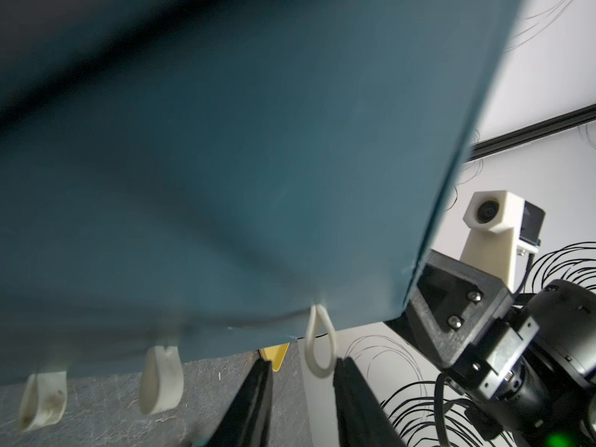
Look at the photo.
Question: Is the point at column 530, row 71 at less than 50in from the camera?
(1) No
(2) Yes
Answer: 2

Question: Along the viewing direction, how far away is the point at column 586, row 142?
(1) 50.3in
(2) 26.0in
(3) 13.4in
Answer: 2

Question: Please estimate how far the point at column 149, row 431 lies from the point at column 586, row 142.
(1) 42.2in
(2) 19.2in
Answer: 1

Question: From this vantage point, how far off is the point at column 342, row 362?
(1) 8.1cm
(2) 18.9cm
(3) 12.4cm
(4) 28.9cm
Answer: 1

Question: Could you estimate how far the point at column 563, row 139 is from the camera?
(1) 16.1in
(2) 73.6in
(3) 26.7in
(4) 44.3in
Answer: 3

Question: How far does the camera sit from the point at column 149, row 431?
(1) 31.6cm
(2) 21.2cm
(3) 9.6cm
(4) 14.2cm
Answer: 2

